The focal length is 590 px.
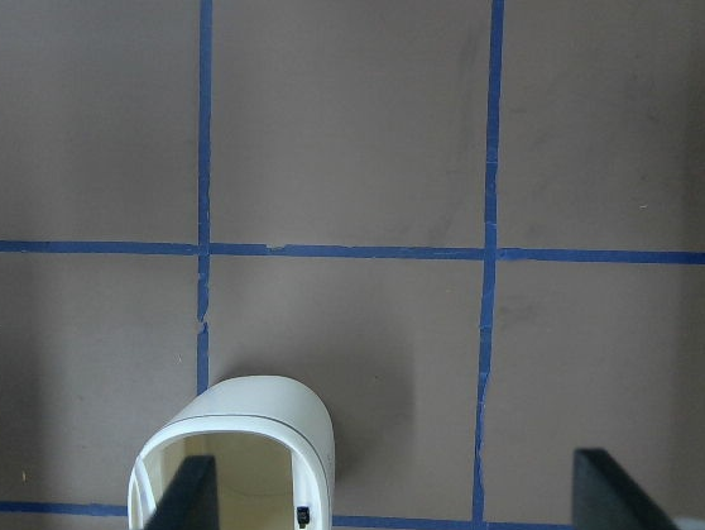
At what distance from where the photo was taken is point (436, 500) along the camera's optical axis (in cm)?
51.8

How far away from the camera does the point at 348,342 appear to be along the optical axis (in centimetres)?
50.8

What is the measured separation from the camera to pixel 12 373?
0.522 m

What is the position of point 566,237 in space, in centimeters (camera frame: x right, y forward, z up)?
(17.8, 49.1, 2.3)

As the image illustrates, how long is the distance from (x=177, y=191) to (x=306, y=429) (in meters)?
0.231

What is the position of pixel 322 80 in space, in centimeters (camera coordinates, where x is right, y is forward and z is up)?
(-2.5, 48.5, 15.3)

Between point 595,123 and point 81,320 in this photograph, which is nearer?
point 595,123

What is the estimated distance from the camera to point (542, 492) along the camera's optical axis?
0.513 meters

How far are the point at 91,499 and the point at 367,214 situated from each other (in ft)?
1.167

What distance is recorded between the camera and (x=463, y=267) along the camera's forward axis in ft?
1.632

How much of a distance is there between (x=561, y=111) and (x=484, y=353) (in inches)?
8.29

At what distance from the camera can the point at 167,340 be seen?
1.686ft

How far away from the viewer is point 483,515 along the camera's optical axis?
0.517m

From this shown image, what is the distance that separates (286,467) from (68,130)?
1.116 feet

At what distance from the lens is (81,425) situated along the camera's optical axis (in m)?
0.525

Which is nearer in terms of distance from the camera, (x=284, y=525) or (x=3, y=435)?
(x=284, y=525)

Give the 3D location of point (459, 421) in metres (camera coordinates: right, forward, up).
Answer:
(0.092, 0.511, -0.135)

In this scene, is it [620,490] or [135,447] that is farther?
[135,447]

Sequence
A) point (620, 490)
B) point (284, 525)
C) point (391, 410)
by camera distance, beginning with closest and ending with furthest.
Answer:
point (620, 490) → point (284, 525) → point (391, 410)

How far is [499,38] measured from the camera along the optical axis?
1.563ft

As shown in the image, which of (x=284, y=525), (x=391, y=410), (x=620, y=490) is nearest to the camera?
(x=620, y=490)

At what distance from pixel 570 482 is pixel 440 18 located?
0.407m

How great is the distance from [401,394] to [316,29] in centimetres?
31.5
